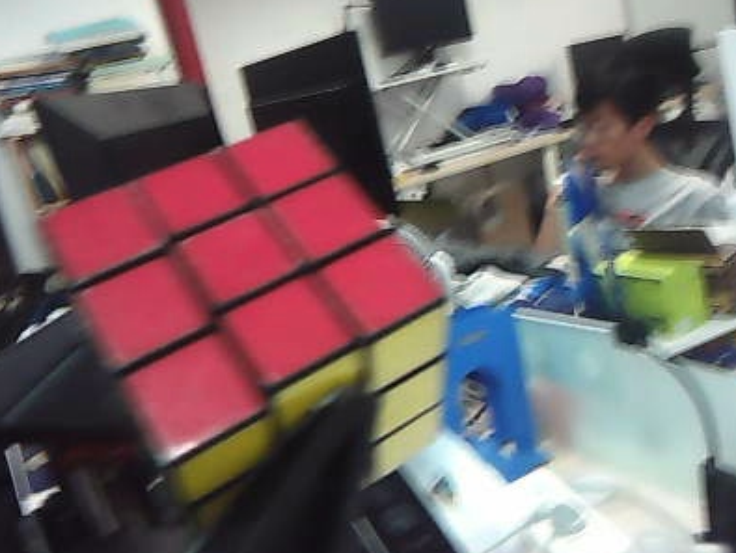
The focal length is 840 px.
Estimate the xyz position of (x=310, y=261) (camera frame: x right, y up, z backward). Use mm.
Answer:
(-11, 3, -159)

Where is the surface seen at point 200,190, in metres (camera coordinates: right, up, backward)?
(-0.033, 0.017, -0.168)

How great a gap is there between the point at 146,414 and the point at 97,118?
1142mm

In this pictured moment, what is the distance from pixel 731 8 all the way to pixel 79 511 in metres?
5.123

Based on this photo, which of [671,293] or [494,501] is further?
[671,293]

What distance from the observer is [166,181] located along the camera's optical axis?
0.554ft

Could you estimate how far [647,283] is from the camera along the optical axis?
44.13 inches

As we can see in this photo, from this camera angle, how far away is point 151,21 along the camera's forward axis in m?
3.318

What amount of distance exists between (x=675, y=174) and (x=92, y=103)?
1.479 metres

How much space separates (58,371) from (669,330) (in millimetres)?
1019

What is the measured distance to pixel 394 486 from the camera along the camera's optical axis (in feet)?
0.879

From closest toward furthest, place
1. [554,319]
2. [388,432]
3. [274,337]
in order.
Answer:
1. [274,337]
2. [388,432]
3. [554,319]

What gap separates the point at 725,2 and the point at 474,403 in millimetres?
4317

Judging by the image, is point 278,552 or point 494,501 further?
point 494,501

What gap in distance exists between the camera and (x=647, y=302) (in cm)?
112.9

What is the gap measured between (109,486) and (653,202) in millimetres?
2104

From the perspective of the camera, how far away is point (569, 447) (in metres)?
1.056

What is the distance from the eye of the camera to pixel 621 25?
4.396m

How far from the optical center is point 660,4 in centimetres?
448.1

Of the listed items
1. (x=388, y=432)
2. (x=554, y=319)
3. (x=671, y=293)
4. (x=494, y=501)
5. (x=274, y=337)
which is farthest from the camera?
(x=671, y=293)

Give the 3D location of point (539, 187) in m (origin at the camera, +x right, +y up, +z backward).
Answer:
(0.820, 0.428, -4.021)

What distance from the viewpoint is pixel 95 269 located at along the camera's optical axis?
158 millimetres

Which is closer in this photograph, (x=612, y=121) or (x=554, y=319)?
(x=554, y=319)
